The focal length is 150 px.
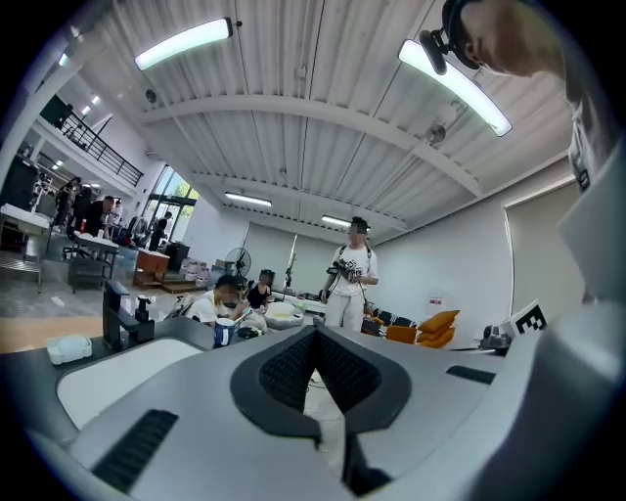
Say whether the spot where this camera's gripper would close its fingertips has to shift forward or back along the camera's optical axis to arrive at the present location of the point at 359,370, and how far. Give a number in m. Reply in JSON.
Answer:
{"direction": "back", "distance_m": 0.044}

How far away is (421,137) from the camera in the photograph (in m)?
1.253

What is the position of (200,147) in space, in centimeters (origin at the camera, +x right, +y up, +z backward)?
(-214.4, 197.9, -201.9)

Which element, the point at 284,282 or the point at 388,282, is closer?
the point at 388,282

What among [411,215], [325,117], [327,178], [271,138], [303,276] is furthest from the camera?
[303,276]

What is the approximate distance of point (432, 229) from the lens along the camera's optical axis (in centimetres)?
266.2

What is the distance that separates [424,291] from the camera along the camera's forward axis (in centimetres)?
248.7

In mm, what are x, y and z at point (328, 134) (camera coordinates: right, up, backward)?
(186, 1522, -1609)

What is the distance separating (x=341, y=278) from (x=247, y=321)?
165.1 centimetres

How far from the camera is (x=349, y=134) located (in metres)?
1.540

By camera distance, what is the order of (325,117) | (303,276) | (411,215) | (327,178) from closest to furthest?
(325,117) < (327,178) < (411,215) < (303,276)

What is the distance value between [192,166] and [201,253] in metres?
2.479

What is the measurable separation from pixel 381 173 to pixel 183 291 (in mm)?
4721

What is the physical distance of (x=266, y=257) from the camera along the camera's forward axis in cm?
417.2

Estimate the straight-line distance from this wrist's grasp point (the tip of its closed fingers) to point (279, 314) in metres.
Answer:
3.194

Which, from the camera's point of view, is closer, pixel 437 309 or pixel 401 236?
pixel 437 309

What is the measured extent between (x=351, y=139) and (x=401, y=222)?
7.912 feet

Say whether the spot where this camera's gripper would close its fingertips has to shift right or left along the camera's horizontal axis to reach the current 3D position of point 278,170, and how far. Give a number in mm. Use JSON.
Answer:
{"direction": "left", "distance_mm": 679}

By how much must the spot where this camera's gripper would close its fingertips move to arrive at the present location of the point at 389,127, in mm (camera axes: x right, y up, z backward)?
(844, 1450, -1144)

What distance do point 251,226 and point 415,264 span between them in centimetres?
448.4

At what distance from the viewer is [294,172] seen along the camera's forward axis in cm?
253.0

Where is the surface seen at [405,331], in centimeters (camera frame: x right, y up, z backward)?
(174.9, -151.6, -235.5)

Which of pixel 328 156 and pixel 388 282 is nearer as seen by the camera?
pixel 328 156

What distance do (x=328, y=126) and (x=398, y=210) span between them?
229.3 centimetres

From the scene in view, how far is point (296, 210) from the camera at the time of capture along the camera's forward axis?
13.661ft

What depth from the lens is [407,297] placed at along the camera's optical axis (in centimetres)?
291.3

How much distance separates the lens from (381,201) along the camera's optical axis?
2.750m
